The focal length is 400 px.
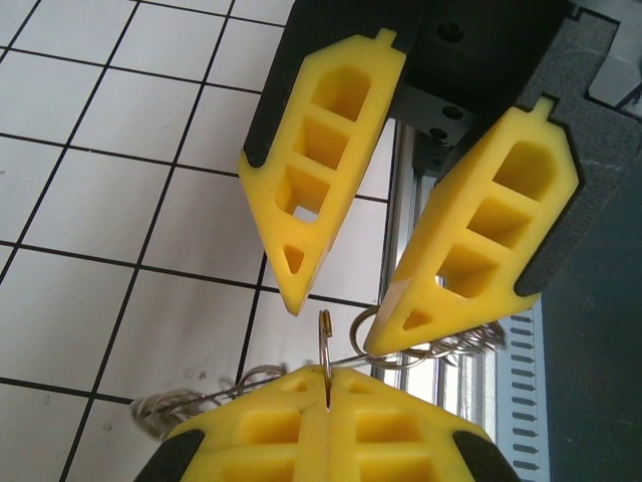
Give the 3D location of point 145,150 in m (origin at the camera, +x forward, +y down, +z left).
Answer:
(0.364, -0.086, 0.160)

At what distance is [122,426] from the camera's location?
10.88 inches

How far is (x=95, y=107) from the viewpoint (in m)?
0.378

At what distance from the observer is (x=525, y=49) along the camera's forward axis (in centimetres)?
9.1

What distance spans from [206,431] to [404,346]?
0.153 feet

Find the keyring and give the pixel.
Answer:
[326,336]

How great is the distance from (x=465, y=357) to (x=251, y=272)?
0.604ft

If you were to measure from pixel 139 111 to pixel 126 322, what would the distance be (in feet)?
0.670

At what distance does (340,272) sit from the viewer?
333 mm

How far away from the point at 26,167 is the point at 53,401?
0.205 m

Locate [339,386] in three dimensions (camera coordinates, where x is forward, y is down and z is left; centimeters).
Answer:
(8.0, 2.9, -0.4)

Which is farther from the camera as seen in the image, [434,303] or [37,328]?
[37,328]

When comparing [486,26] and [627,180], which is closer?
[486,26]

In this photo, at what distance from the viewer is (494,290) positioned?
0.085m

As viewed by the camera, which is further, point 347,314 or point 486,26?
point 347,314

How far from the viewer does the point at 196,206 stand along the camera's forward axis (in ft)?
1.136

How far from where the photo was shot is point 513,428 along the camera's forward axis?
0.968ft

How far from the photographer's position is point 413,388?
11.76 inches
